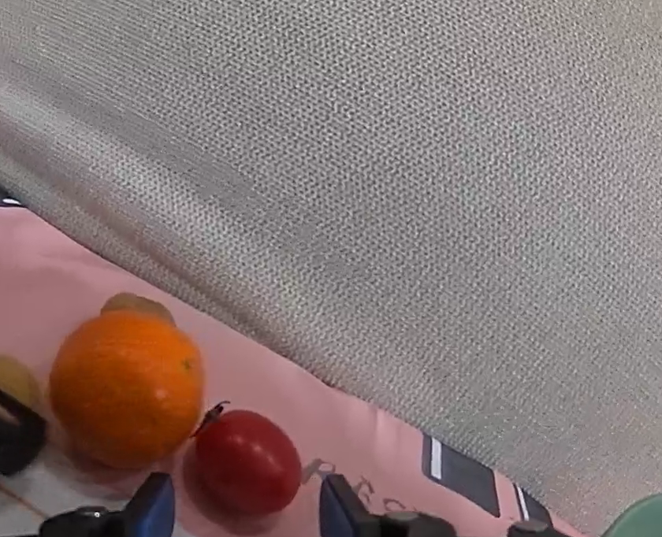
measured depth of the surface at (x=475, y=287) (millimeters): 255
depth diff the surface at (x=321, y=283) - the red fruit located at (x=246, y=458) (millimeters): 99
Distance (the orange located at (x=126, y=393), the surface at (x=218, y=399)) (millimeters): 68
the orange located at (x=126, y=393) depth (from camera) (millimeters): 143
the surface at (x=531, y=109) observed depth (millimeters): 241
the surface at (x=656, y=487) distance from lens (millimeters): 266
